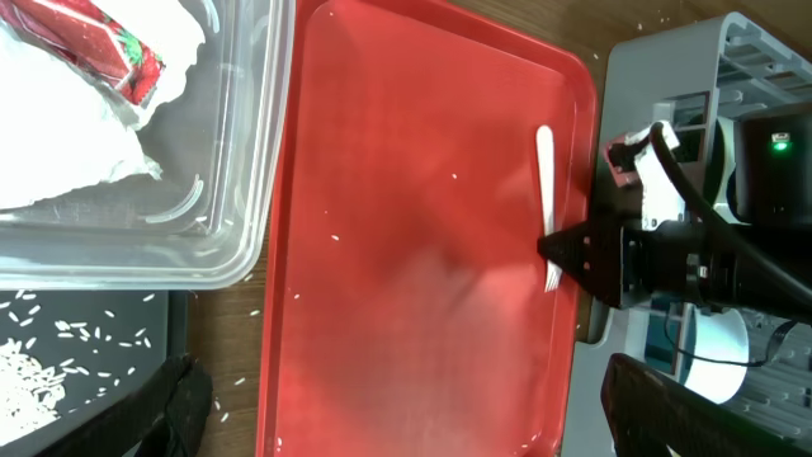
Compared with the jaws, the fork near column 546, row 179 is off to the right.
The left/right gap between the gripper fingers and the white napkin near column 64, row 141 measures 15.9 centimetres to the left.
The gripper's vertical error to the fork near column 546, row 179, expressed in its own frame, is 5.5 centimetres down.
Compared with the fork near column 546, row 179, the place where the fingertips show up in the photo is lower.
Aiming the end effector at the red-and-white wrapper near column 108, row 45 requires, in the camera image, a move up.
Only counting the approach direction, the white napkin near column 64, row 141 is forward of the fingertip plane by 11.7 centimetres.
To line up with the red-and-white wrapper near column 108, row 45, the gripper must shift left.
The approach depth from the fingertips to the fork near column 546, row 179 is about 29.6 centimetres.
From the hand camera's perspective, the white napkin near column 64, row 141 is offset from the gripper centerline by 2.6 centimetres up.
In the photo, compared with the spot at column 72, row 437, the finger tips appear higher.
